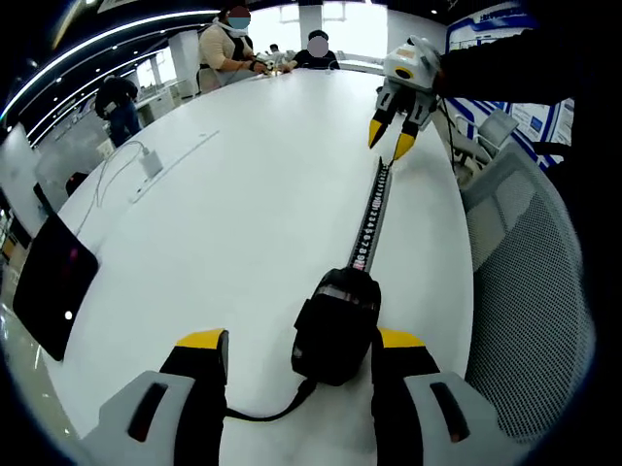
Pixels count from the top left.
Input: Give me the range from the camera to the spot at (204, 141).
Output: 44.6 centimetres
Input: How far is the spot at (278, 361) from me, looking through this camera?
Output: 16.5 centimetres
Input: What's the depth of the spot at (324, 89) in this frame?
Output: 73.4 centimetres
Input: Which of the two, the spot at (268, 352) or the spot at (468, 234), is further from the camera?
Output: the spot at (468, 234)
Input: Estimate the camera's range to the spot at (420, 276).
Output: 21.5 centimetres
